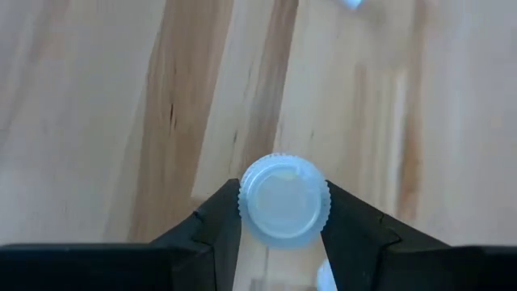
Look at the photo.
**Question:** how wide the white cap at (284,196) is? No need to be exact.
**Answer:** Around 0.03m, I'd say.

